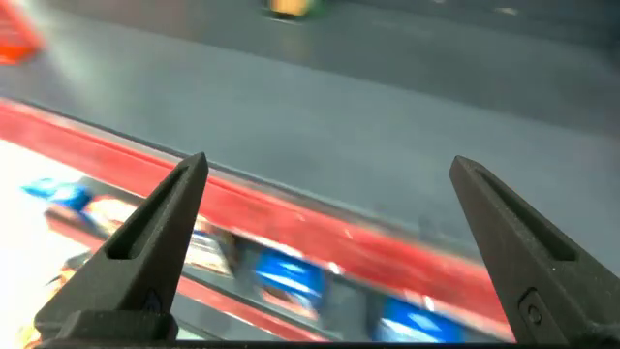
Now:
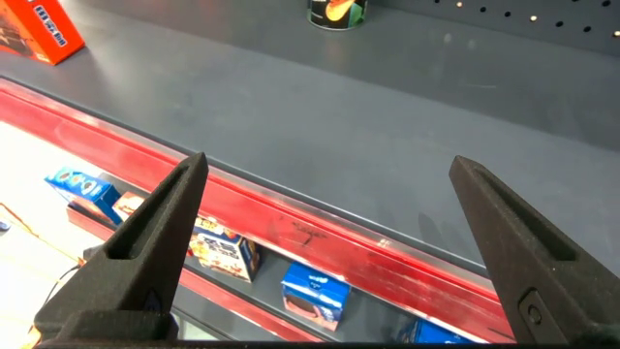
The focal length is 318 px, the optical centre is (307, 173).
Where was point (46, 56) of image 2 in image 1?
[6, 56]
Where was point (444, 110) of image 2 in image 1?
[393, 93]
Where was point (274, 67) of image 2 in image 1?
[233, 60]
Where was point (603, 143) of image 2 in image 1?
[537, 117]
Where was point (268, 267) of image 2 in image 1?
[249, 261]
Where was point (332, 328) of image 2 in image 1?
[313, 317]
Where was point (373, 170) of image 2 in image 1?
[324, 151]
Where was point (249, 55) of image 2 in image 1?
[209, 50]
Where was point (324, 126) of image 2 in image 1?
[279, 113]
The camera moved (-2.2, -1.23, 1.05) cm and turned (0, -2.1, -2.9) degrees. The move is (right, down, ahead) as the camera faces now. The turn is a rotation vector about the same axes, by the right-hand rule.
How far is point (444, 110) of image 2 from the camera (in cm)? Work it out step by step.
Same point in image 1: (393, 93)
Lens distortion: small
With the camera's turn undone = (393, 93) rotated by (0, 2.1, 2.9) degrees = (410, 97)
Shift in x = 410 - 444 = -34 px
Pixels from centre = 410 - 307 = 103 px
Depth = (focal length · move right - pixels from centre · move ahead) / shift = (318 · (-2.2) - 103 · 1.05) / (-34) = (-699.6 - 108.15) / (-34) = -807.75 / (-34) = 23.8 cm
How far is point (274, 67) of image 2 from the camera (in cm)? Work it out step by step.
Same point in image 1: (233, 60)
Lens distortion: small
With the camera's turn undone = (233, 60) rotated by (0, 2.1, 2.9) degrees = (251, 58)
Shift in x = 251 - 274 = -23 px
Pixels from centre = 251 - 307 = -56 px
Depth = (focal length · move right - pixels from centre · move ahead) / shift = (318 · (-2.2) - (-56) · 1.05) / (-23) = (-699.6 - (-58.8)) / (-23) = -640.8 / (-23) = 27.9 cm
